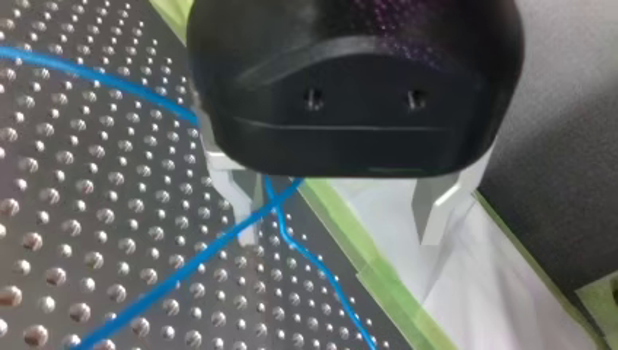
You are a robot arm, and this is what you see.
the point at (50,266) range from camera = 8.5 in
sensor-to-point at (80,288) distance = 8.7 in
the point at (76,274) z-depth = 8.7 in
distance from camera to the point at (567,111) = 33.1 in
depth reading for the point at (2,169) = 8.9 in
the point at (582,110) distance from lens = 32.6 in
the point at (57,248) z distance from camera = 8.8 in
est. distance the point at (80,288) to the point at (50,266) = 0.7 in
